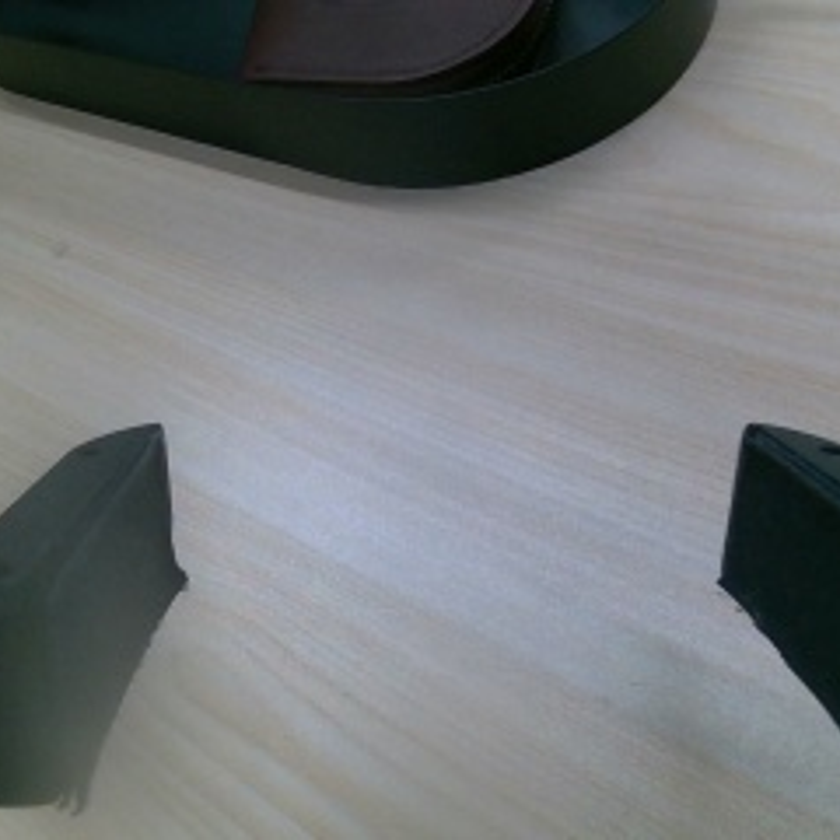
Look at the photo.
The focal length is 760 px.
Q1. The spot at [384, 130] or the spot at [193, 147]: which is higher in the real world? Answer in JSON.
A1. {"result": "spot at [384, 130]"}

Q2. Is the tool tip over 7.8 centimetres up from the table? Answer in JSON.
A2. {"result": false}

